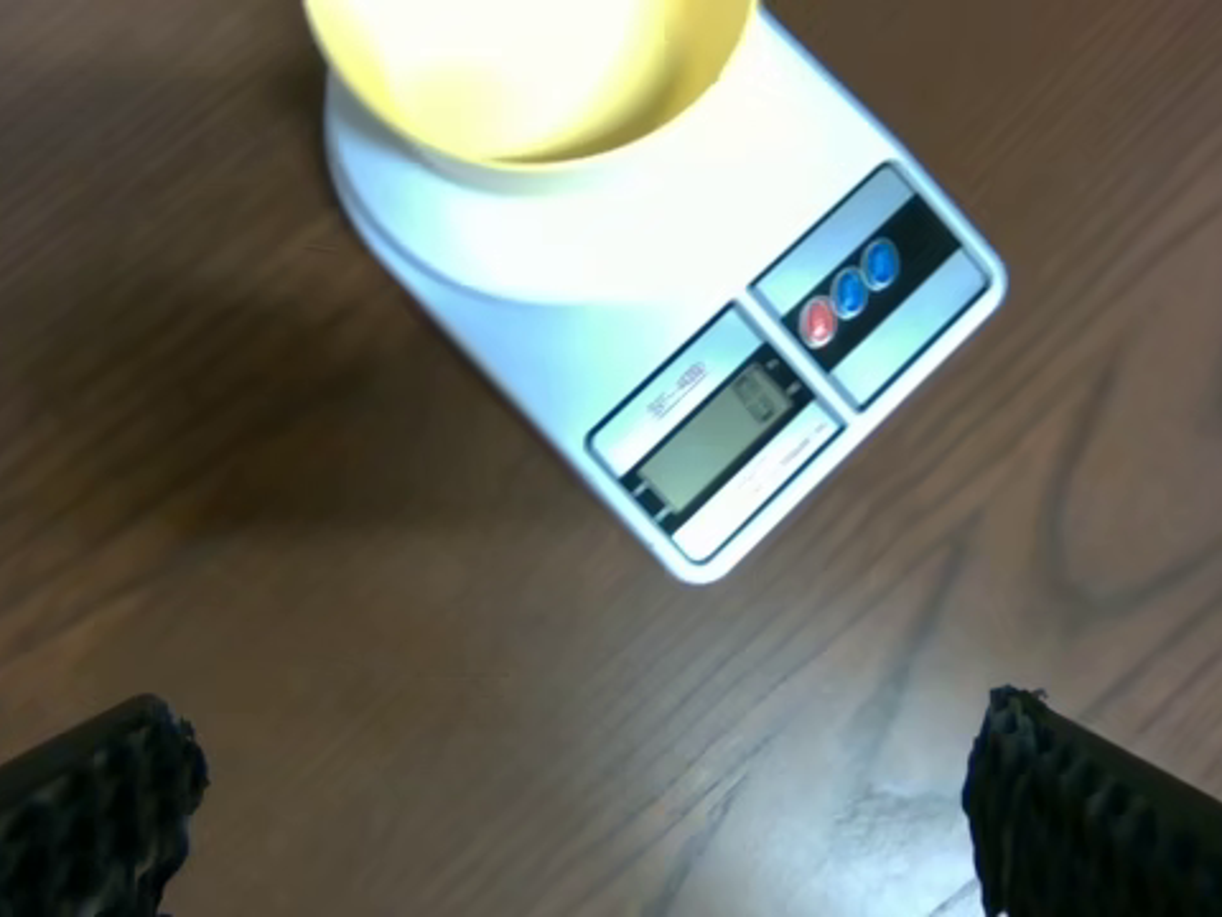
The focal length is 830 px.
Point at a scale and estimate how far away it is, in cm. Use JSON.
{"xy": [703, 301], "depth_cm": 26.5}
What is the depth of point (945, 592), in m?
0.277
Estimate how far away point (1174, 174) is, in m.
0.301
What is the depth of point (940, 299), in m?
0.274
